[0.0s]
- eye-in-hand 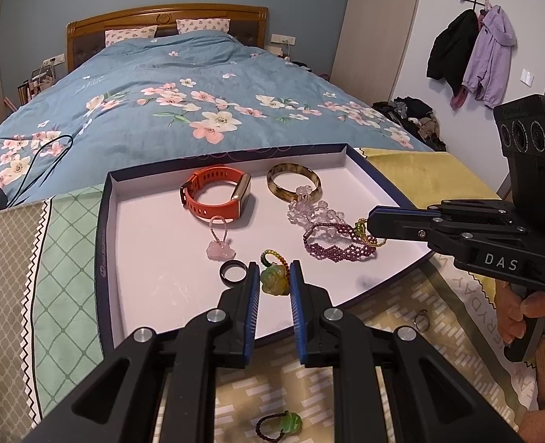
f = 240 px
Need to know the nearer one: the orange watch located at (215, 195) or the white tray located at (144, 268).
The white tray
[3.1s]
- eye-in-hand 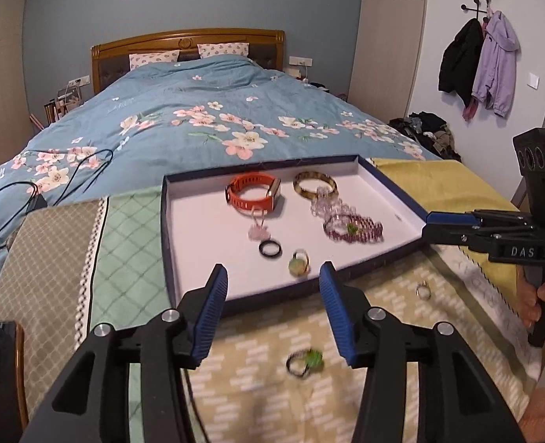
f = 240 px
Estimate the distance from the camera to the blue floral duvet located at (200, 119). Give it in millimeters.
640 mm
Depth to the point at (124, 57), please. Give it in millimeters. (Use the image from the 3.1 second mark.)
1424 mm
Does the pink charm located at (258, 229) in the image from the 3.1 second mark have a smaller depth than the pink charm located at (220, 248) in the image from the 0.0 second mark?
No
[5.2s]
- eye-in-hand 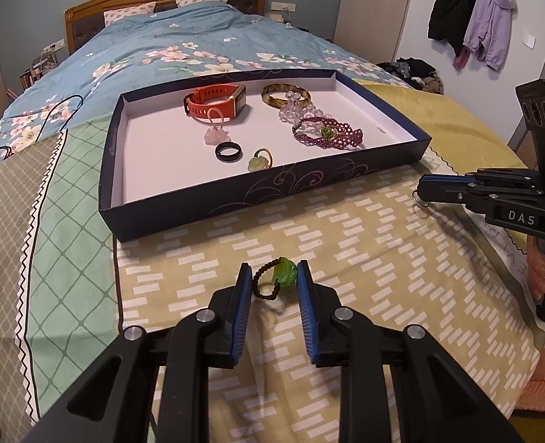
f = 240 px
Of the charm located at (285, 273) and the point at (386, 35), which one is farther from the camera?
The point at (386, 35)
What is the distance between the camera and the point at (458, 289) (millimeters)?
137 mm
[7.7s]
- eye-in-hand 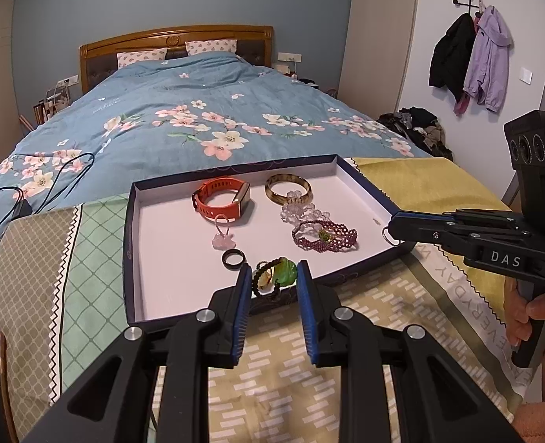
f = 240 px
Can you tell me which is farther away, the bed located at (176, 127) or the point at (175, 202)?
The bed located at (176, 127)
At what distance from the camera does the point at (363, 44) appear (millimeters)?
1827 mm
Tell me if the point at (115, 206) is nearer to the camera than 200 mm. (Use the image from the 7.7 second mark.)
No
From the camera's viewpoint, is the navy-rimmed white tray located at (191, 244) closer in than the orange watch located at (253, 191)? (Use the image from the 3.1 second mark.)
Yes
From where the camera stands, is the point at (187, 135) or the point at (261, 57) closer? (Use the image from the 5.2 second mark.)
The point at (187, 135)
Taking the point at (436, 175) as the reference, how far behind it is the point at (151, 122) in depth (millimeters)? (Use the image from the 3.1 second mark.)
192 mm
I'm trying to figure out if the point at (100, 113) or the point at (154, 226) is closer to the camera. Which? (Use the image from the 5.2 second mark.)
The point at (154, 226)
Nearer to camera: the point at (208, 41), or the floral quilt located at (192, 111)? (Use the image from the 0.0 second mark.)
The floral quilt located at (192, 111)
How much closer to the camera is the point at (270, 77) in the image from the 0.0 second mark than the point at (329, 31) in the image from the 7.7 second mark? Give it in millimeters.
905 mm
